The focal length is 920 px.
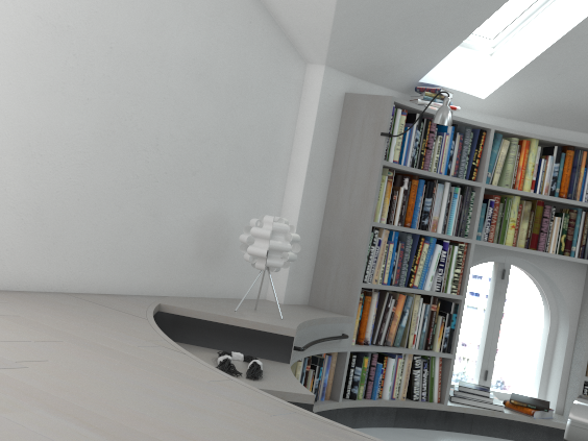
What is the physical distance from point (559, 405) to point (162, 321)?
3.41 meters

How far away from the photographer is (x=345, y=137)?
582 cm

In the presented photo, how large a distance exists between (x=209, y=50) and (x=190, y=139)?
491 mm

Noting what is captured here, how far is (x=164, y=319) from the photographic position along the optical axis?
182 inches

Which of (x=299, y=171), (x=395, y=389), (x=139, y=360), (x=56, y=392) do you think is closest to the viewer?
(x=56, y=392)

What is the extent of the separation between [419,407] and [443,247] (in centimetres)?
105

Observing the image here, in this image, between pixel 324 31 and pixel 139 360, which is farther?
pixel 324 31

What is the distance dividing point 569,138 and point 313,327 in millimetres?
2690

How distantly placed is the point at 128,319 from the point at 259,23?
6.88 ft

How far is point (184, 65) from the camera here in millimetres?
4784

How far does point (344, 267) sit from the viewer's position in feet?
18.8

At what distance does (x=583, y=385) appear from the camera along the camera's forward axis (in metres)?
6.41

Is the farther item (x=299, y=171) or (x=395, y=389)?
(x=395, y=389)

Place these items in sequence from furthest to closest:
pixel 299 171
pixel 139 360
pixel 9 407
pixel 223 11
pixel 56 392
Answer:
1. pixel 299 171
2. pixel 223 11
3. pixel 139 360
4. pixel 56 392
5. pixel 9 407

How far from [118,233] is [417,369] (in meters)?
2.48

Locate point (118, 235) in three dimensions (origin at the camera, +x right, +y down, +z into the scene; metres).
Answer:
(-0.88, 0.07, 4.59)

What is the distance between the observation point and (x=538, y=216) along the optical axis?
6.44 metres

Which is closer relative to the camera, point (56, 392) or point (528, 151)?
point (56, 392)

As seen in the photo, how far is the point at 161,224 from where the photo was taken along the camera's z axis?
15.9ft

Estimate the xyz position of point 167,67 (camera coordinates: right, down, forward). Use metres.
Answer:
(-0.65, -0.79, 4.68)

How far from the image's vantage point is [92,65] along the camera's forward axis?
14.0 ft

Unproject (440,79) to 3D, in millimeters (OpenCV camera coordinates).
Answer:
(982, -948, 6251)

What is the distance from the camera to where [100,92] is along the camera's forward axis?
4338 millimetres
